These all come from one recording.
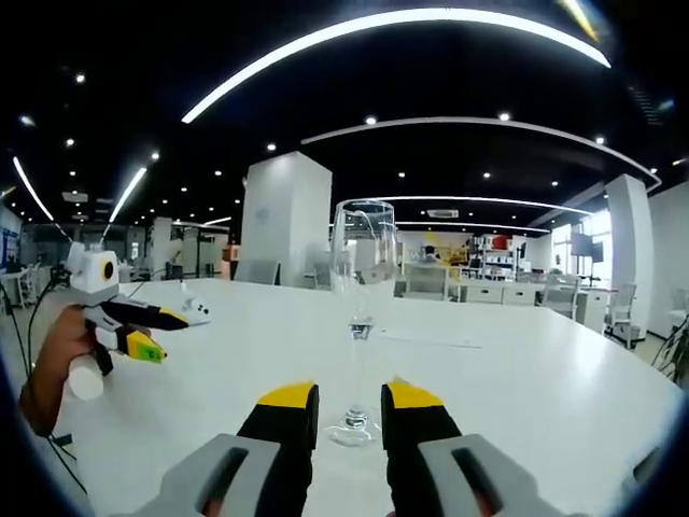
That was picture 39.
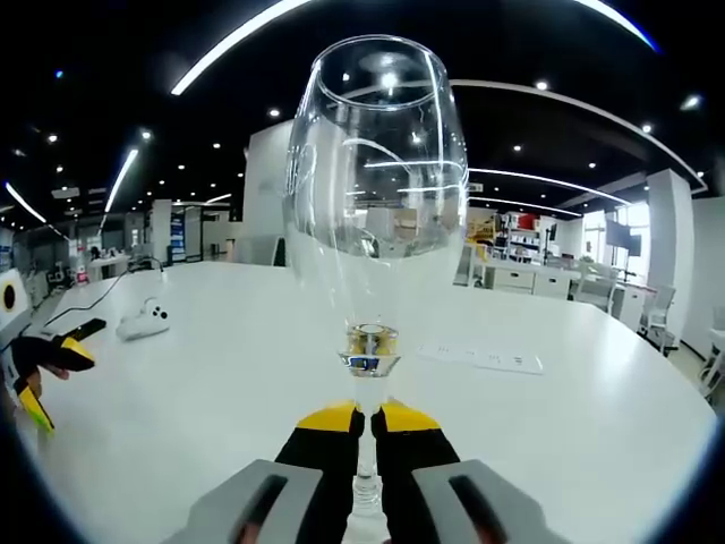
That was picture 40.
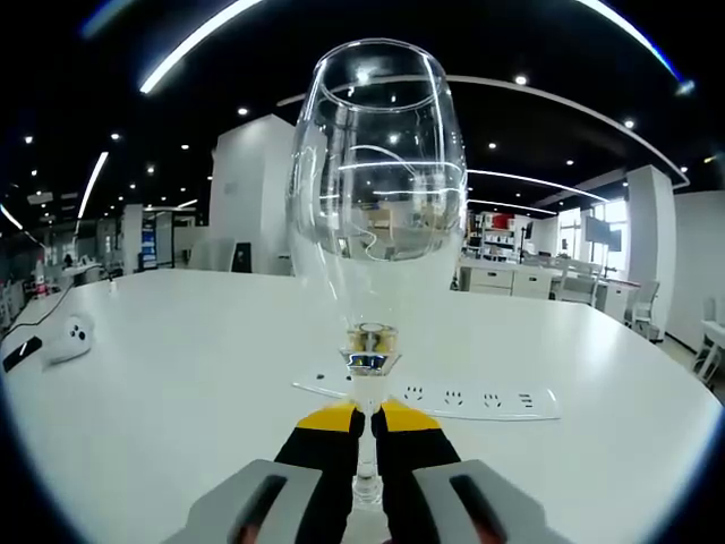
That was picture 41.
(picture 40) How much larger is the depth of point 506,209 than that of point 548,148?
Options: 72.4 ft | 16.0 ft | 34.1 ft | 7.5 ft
7.5 ft
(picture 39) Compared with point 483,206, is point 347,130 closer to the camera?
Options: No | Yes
Yes
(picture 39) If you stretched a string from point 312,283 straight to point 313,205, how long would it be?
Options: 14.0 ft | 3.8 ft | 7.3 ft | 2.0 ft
3.8 ft
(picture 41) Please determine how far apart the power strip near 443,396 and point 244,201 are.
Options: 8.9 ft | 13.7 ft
8.9 ft
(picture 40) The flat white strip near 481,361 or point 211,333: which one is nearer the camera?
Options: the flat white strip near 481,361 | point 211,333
the flat white strip near 481,361
